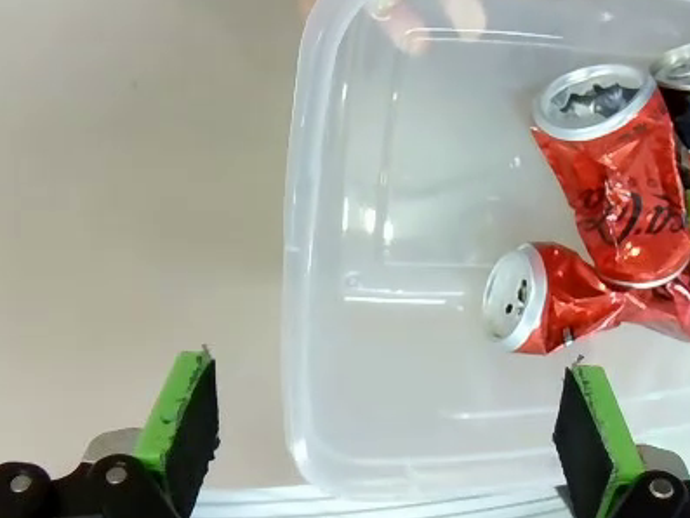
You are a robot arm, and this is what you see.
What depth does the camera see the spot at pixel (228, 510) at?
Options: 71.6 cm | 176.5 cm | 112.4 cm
71.6 cm
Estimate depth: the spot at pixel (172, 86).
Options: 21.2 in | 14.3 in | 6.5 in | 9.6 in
14.3 in
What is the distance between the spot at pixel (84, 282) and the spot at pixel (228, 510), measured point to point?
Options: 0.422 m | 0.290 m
0.422 m
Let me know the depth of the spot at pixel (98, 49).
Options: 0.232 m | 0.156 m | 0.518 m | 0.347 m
0.347 m
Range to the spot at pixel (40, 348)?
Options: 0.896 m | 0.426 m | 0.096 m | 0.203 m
0.426 m
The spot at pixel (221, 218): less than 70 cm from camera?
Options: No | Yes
Yes
